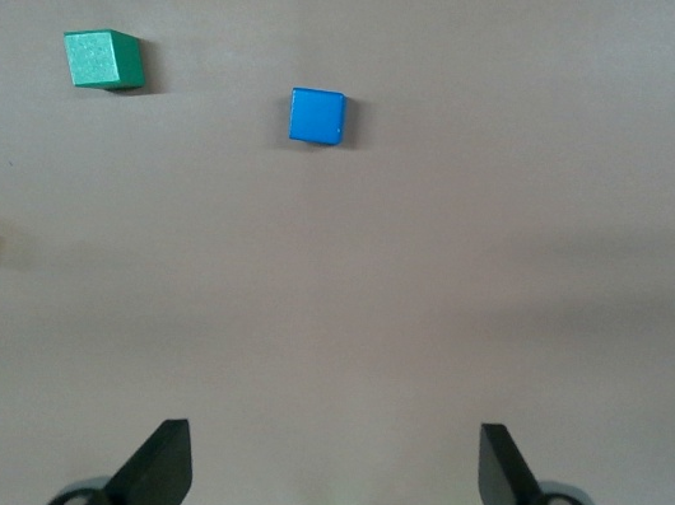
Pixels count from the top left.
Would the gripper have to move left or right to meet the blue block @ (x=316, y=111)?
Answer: left
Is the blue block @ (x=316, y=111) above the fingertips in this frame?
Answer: yes
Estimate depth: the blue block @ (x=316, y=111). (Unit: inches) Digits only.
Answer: 19.1
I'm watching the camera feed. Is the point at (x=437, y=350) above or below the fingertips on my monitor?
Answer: above
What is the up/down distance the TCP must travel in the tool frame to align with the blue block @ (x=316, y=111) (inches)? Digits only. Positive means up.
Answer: +6.5
